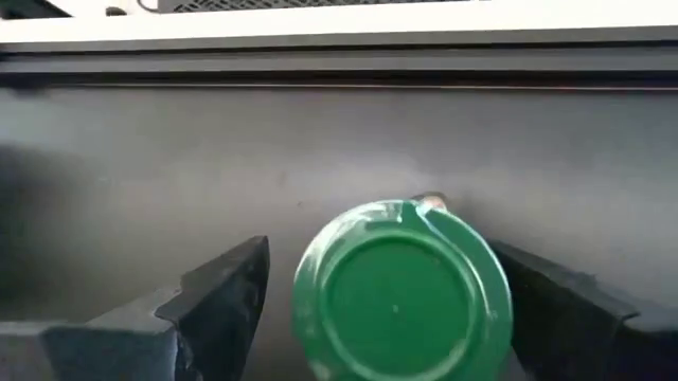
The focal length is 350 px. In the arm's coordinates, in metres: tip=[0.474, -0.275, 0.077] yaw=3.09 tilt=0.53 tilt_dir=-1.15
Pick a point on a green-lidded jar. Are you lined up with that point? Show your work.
Green-lidded jar: at (400, 296)
Spot straight below the gripper: (378, 252)
Error right in the picture ≈ 0.010 m
Error up in the picture ≈ -0.007 m
Picture right, in the arm's axes = (cos(yaw), sin(yaw)) = (cos(3.09), sin(3.09)) = (-0.999, 0.052)
Picture up, in the arm's axes = (-sin(yaw), cos(yaw)) = (-0.052, -0.999)
Move = error right * picture right + error up * picture up = 0.010 * (-0.999, 0.052) + (-0.007) * (-0.052, -0.999) = (-0.010, 0.008) m
New position = tip + move = (0.474, -0.275) + (-0.010, 0.008) = (0.464, -0.267) m
Length of the move = sqrt((-0.010)^2 + 0.008^2) = 0.013 m
Lined up (within 0.02 m)? 0.013 < 0.02, so yes
